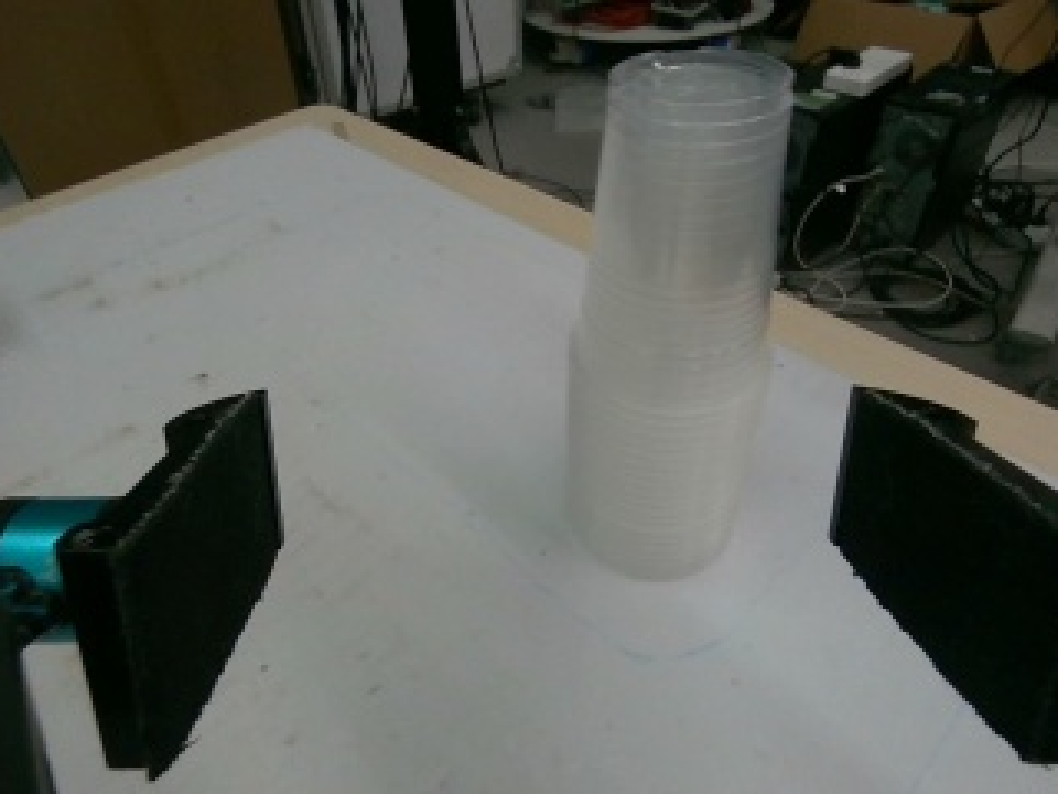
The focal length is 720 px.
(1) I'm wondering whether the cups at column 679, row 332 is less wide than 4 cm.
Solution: No
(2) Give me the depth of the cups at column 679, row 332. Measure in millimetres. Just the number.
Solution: 217
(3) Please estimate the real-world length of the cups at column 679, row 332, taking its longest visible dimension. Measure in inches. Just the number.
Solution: 7.4
